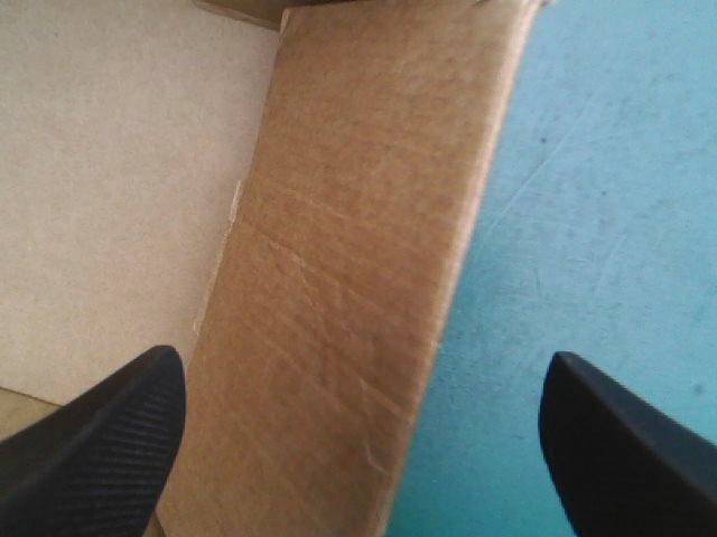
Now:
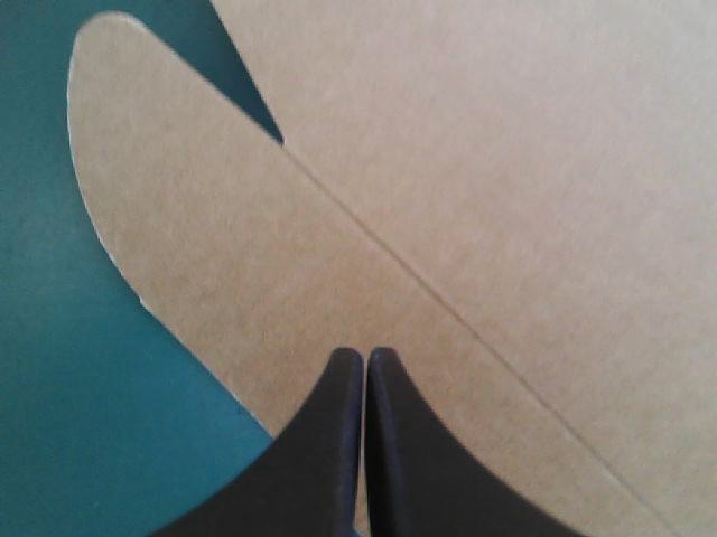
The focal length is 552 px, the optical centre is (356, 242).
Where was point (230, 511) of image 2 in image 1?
on the gripper
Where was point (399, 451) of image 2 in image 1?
on the gripper
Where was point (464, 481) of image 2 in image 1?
on the gripper
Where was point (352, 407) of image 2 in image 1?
on the gripper
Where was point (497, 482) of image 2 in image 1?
on the gripper
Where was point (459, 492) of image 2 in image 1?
on the gripper
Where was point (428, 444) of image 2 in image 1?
on the gripper
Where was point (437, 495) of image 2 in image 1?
on the gripper
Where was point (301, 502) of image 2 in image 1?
on the gripper
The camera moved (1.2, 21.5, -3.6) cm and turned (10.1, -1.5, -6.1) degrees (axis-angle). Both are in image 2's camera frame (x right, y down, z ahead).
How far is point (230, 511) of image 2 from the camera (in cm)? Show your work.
In image 1: it moves with the camera, so can't triangulate
Depth by eye ≈ 6.3 cm
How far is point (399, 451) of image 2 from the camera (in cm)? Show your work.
In image 1: it moves with the camera, so can't triangulate
Depth by eye ≈ 7.9 cm
